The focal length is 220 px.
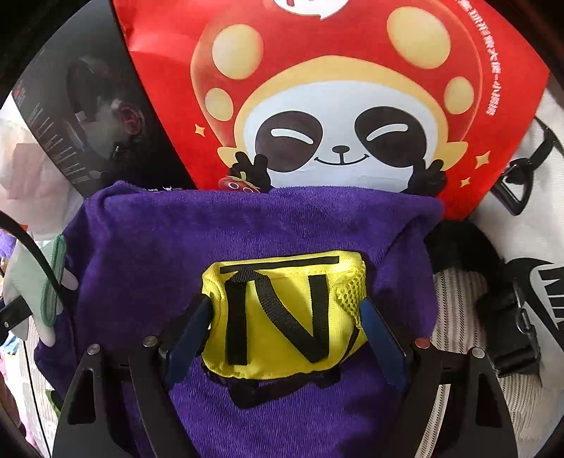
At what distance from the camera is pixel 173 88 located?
0.087 meters

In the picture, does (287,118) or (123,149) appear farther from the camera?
(123,149)

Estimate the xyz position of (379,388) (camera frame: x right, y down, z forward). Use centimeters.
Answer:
(5.5, 8.9, 9.8)

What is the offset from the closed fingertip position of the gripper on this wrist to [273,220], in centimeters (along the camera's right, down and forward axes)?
(-1.0, -4.9, 0.9)

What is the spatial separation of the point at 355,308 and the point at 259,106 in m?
0.113

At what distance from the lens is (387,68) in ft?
0.203

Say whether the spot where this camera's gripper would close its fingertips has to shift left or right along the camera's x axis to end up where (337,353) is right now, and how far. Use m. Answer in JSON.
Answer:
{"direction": "right", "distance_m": 0.025}

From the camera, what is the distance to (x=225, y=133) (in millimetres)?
110

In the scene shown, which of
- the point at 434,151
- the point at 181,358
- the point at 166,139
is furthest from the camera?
the point at 166,139

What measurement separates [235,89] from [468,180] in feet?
0.478

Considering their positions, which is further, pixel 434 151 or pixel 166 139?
pixel 166 139

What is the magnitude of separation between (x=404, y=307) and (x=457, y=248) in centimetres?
8.4

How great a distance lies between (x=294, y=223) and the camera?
0.442 feet

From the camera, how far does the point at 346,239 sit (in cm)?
12.9

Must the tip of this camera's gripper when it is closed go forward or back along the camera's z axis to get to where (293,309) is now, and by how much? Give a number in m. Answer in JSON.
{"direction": "back", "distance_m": 0.021}

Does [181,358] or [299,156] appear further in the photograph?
[299,156]

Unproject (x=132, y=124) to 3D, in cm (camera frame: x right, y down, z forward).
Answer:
(-11.0, -8.2, 11.0)

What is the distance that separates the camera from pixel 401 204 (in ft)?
0.357

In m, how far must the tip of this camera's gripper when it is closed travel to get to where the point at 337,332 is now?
0.039

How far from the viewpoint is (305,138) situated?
0.338ft

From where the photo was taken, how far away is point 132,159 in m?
0.141

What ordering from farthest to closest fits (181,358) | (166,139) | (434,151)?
(166,139), (434,151), (181,358)

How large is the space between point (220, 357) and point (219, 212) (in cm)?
9.4

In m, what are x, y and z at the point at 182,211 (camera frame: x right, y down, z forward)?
(-0.079, -0.021, 0.149)

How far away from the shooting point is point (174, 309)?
13.7cm

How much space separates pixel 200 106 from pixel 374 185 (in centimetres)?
11.0

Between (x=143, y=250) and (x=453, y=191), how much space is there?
0.802 ft
